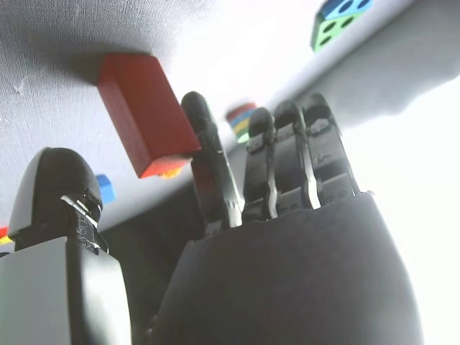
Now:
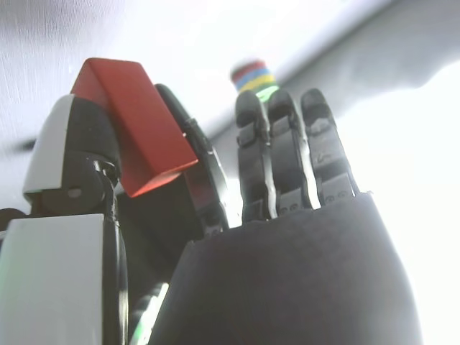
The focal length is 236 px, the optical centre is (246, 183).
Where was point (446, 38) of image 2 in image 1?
[418, 71]
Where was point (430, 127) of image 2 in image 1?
[412, 149]
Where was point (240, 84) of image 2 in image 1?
[233, 123]
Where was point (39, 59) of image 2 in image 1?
[68, 135]
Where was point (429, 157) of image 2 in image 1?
[414, 176]
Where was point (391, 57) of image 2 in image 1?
[370, 88]
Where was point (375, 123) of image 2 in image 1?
[362, 146]
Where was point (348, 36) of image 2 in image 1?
[332, 70]
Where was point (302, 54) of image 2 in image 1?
[290, 90]
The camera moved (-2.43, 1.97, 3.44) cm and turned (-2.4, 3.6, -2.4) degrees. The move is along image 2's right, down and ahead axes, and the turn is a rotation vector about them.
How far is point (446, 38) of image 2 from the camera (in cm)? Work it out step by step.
Match in image 1: (418, 71)
Lens distortion: too large to triangulate
Depth by eye ≈ 24.3 cm
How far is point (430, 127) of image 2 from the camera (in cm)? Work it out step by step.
Match in image 1: (412, 149)
Lens distortion: small
With the camera's turn undone = (412, 149) rotated by (2.4, -3.6, 2.4) degrees = (393, 147)
Shift in x = 393 - 430 = -37 px
Pixels from centre = 393 - 246 = 147 px
Depth = (focal length · move right - pixels from centre · move ahead) / shift = (236 · (-2.43) - 147 · 3.44) / (-37) = (-573.48 - 505.68) / (-37) = -1079.16 / (-37) = 29.2 cm
